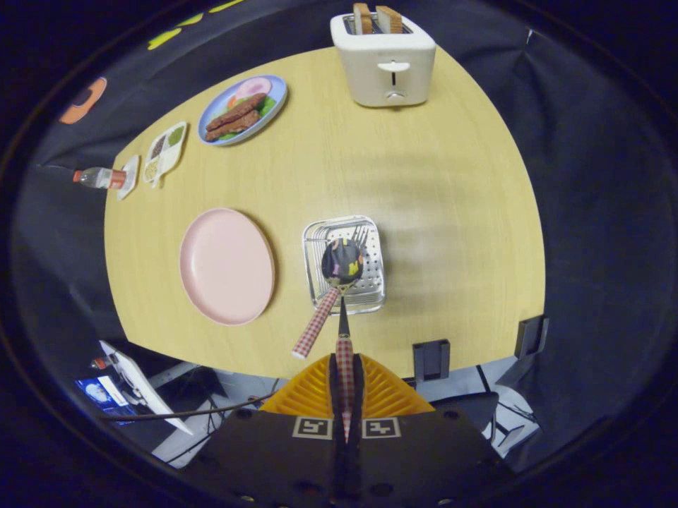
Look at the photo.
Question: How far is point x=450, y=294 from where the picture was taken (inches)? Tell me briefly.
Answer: Roughly 11.4 inches.

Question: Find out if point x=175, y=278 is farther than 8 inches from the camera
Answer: yep

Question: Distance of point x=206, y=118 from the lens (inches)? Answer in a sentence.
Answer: Its depth is about 13.4 inches.

